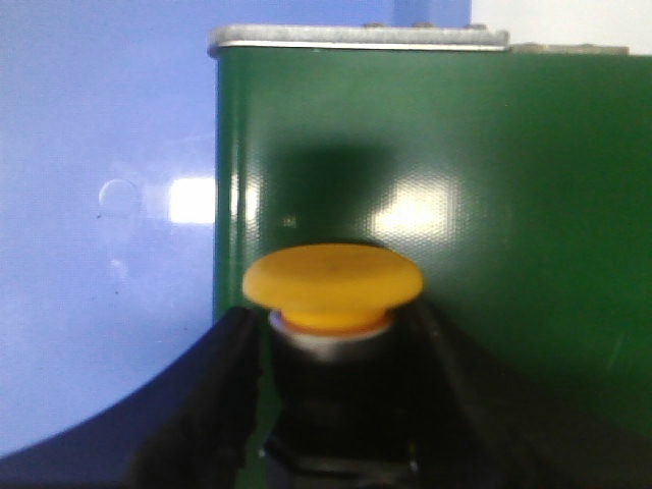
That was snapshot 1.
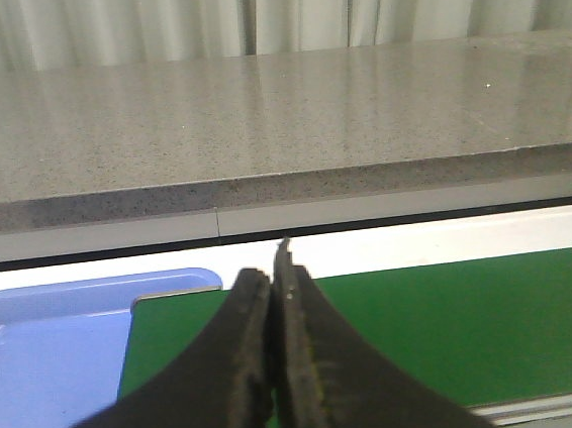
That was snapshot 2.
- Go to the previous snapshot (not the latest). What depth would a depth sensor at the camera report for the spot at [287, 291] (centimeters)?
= 10.8
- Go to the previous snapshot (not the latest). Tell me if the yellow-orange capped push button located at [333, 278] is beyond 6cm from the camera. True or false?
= True
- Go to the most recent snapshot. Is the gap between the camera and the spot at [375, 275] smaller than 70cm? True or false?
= True
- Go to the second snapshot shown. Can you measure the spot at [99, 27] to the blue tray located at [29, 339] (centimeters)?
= 83.8
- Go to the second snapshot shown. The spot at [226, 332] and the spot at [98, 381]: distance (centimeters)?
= 41.9
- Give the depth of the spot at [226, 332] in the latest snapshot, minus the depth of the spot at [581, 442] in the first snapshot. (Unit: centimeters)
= 2.2
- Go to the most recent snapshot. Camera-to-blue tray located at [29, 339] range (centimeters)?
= 50.2
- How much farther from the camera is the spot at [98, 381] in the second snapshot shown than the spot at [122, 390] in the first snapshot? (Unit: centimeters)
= 24.5
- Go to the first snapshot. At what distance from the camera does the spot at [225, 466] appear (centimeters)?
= 9.5
